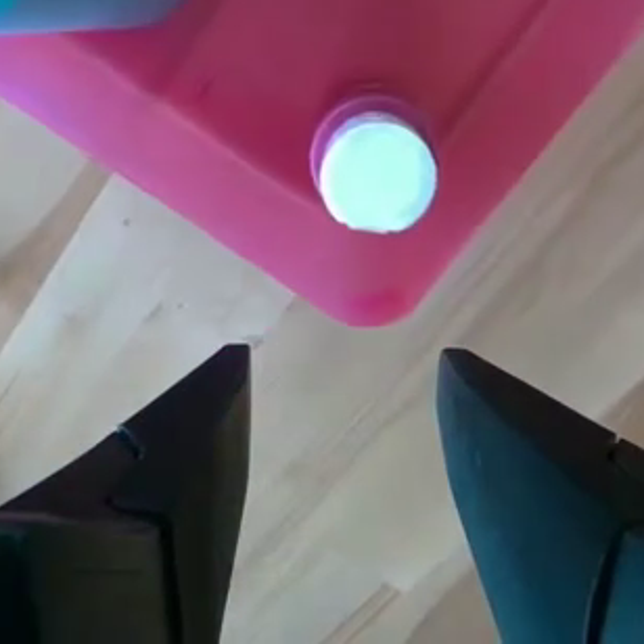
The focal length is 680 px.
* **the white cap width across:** 27 millimeters
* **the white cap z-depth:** 156 millimeters
